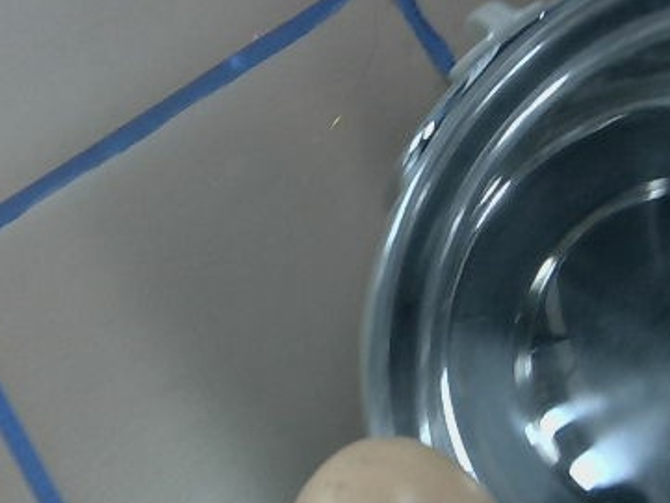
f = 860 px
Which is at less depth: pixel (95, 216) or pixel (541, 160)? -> pixel (541, 160)
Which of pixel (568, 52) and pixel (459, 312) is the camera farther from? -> pixel (459, 312)
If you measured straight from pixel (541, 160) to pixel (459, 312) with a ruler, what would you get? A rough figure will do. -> 2in
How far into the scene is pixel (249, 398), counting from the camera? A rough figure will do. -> 14in
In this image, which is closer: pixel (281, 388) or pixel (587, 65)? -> pixel (587, 65)
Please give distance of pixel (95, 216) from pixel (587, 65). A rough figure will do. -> 9in
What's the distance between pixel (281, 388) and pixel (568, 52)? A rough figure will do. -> 7in
